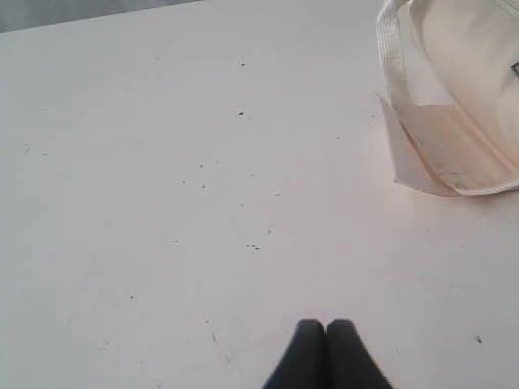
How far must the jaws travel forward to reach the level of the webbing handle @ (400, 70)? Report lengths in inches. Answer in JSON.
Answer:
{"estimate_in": 14.4}
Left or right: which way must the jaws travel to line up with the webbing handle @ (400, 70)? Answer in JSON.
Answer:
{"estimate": "right"}
